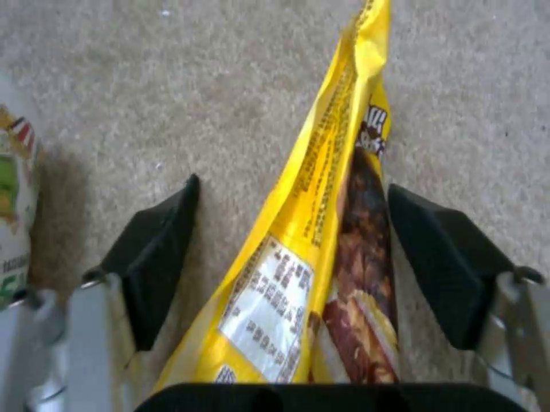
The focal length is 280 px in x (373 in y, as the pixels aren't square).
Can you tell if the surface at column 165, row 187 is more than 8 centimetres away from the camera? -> Yes
